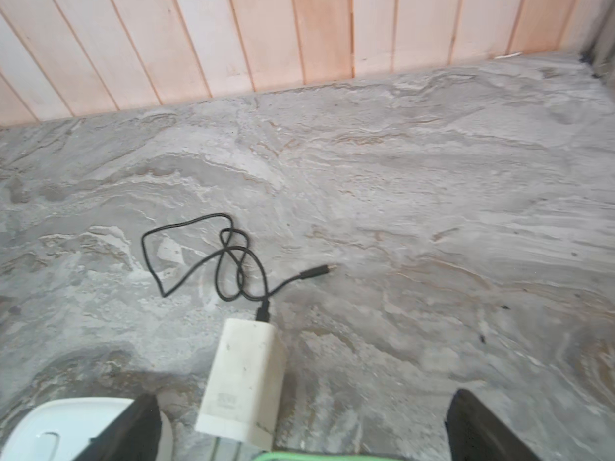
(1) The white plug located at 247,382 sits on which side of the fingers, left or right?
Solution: left
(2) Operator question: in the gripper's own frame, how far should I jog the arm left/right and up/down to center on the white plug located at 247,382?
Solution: left: 25 millimetres, then down: 63 millimetres
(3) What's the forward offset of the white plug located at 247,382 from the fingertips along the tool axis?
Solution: about 59 millimetres
